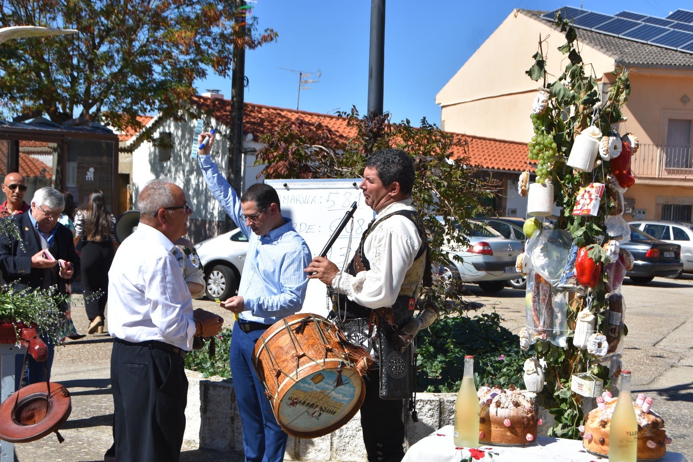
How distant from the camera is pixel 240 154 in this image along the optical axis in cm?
1731

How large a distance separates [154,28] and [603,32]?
10.2 m

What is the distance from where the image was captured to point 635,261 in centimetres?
1787

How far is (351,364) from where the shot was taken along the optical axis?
341 cm

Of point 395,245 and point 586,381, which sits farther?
point 586,381

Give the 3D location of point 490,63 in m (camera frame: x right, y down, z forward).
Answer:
(6.58, -7.62, 32.48)

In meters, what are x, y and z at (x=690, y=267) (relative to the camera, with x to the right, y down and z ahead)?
(9.64, 1.03, 19.90)

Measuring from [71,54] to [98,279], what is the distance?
9085 mm

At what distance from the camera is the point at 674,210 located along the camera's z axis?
2915cm

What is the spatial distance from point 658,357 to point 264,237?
6588mm

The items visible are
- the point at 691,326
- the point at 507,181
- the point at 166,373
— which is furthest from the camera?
the point at 507,181

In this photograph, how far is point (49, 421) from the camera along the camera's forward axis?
3685mm

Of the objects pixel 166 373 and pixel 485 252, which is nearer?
pixel 166 373

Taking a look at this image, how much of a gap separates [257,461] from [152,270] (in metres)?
1.59

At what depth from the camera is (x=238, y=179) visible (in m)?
17.7

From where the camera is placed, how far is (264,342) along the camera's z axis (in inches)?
144

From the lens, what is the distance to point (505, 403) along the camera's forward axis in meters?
3.17

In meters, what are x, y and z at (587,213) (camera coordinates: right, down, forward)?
(1.35, -0.10, 3.99)

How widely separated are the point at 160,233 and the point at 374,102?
383cm

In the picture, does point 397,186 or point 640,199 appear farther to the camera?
point 640,199

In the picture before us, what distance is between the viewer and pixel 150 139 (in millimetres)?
20110

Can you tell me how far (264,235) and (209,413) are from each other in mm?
1554

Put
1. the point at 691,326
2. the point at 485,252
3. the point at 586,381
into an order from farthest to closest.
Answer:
the point at 485,252, the point at 691,326, the point at 586,381
